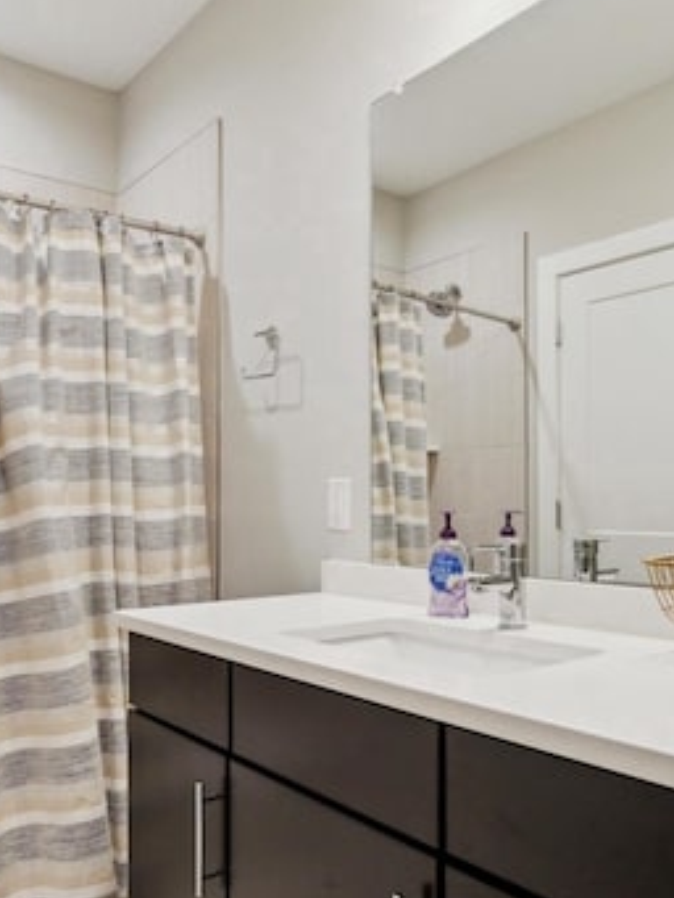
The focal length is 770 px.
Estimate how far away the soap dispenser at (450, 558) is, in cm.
149.0
